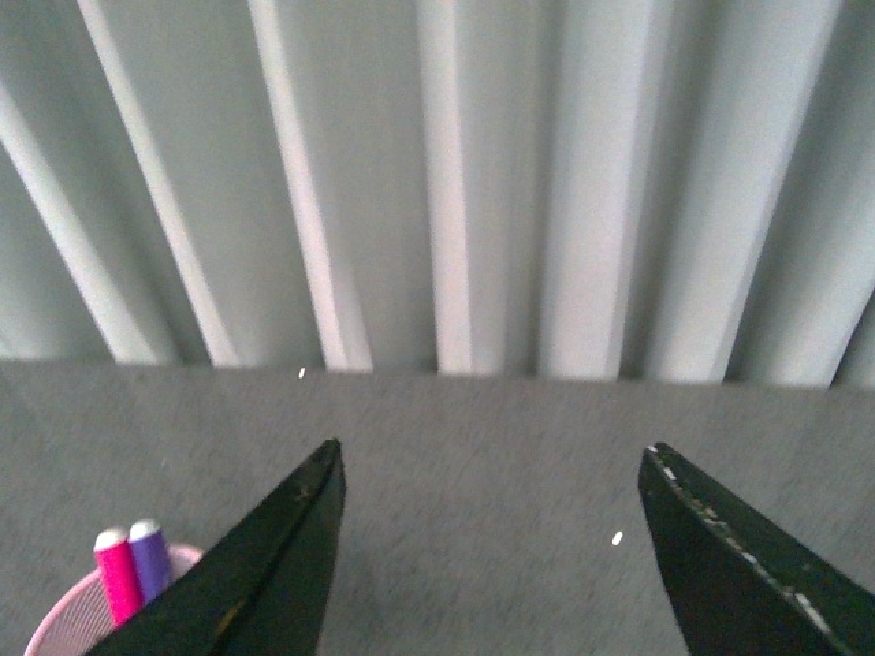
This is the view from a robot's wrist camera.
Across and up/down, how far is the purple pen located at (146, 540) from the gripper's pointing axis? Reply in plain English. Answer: The alignment correction needed for the purple pen located at (146, 540) in the tool frame is 15.6cm left and 15.7cm down.
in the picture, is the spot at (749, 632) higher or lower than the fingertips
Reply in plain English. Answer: In the picture, the spot at (749, 632) appears lower than the fingertips.
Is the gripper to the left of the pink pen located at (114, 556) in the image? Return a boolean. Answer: false
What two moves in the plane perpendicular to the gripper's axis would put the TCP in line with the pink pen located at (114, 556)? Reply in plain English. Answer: To center the pink pen located at (114, 556) on the tool axis, the gripper moves 16.9cm left and 16.0cm down.
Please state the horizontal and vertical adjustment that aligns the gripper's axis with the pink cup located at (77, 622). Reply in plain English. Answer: The end effector points straight at the pink cup located at (77, 622) after shifting 19.0cm left and 19.1cm down.
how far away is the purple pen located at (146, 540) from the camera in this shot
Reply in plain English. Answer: The camera's distance to the purple pen located at (146, 540) comes out to 27.3cm.
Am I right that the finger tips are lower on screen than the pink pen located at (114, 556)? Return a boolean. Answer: False.
